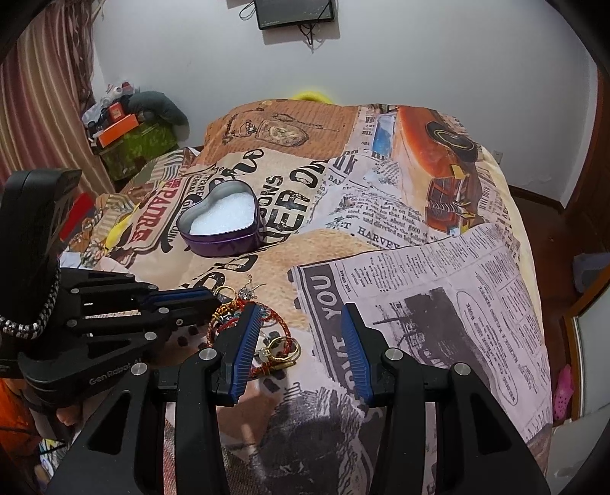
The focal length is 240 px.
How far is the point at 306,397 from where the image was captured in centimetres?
12.0

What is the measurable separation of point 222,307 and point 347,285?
0.102 meters

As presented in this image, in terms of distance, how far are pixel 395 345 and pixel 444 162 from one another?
462mm

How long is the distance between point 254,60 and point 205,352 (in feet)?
4.890

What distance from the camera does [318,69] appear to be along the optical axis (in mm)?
999

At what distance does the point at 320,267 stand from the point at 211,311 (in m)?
0.098

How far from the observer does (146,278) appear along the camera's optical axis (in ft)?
0.748

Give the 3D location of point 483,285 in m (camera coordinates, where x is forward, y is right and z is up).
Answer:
(0.197, 0.204, -0.036)

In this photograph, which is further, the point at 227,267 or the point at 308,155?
the point at 308,155

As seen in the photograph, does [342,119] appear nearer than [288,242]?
No

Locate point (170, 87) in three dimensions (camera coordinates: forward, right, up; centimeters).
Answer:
(117.3, -89.5, 116.3)

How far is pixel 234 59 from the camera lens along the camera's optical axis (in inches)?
39.78

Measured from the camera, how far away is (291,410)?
0.374 feet

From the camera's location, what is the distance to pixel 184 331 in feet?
0.505

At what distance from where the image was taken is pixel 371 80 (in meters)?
0.978

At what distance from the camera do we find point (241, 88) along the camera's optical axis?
116.3 cm
